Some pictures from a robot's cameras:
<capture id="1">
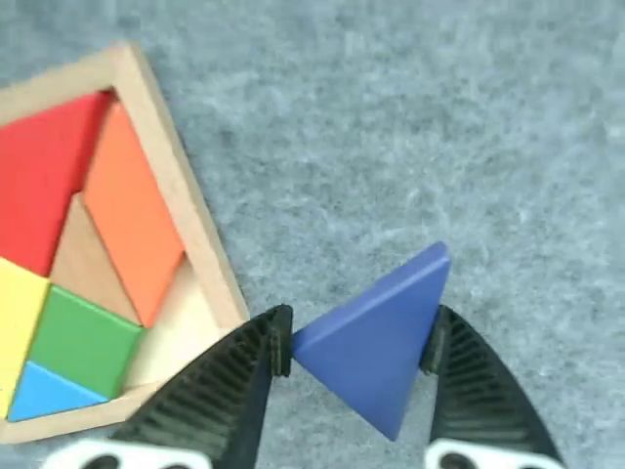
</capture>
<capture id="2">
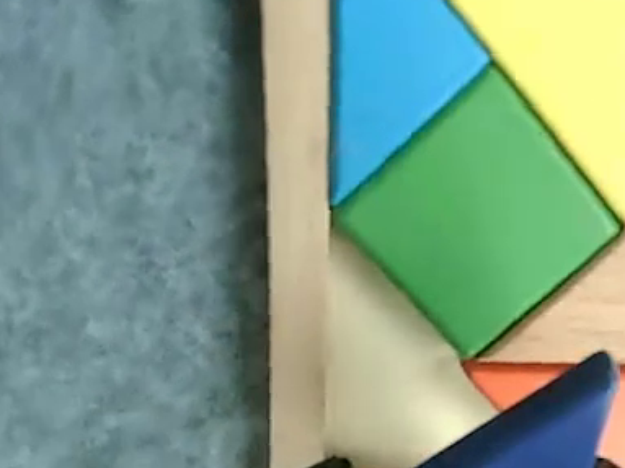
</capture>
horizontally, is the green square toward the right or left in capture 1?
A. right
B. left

B.

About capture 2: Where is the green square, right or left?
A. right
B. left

A.

